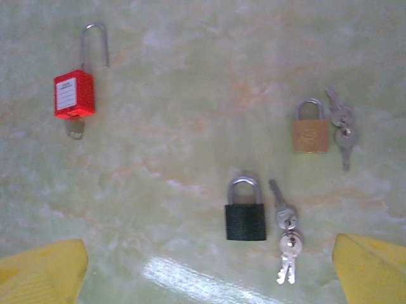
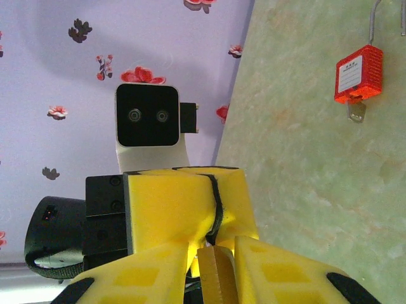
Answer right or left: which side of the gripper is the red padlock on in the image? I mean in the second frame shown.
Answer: right
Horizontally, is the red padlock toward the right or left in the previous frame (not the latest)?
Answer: left
